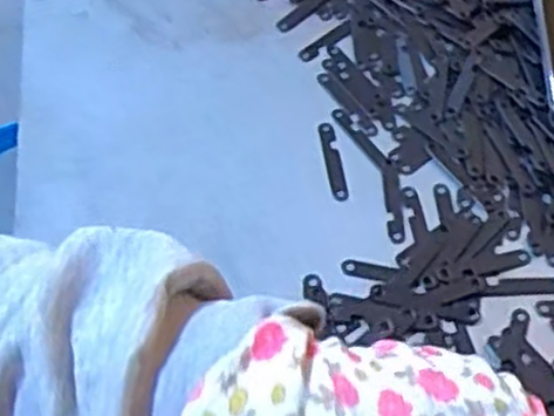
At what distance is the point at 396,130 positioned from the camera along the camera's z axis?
473 millimetres

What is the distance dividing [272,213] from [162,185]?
56 mm

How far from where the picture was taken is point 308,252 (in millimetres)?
419

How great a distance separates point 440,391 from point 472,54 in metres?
0.265

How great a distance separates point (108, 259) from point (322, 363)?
3.48 inches

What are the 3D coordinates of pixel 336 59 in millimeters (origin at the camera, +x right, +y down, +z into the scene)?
(35, -87, 502)

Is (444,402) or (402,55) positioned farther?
(402,55)

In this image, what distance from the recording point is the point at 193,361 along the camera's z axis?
291 mm

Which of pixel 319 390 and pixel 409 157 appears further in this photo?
pixel 409 157

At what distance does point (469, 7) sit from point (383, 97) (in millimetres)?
95

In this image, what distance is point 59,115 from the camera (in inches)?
18.02

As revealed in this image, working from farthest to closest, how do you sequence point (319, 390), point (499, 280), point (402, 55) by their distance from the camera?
1. point (402, 55)
2. point (499, 280)
3. point (319, 390)

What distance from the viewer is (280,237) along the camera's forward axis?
42.5 centimetres

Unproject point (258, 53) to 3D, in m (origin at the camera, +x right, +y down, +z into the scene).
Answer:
(-0.011, -0.090, 0.503)

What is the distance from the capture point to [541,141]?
1.531 feet

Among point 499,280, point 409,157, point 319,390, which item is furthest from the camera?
point 409,157

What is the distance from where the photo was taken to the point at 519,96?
1.588 feet

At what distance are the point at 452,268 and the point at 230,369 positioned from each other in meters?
0.166

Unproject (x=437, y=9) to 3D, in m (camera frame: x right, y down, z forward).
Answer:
(0.100, -0.123, 0.529)

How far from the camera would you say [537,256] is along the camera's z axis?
0.429 metres

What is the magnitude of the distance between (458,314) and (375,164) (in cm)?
9.5

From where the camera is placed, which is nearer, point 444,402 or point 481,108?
point 444,402

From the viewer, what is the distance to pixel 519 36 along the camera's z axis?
506 mm
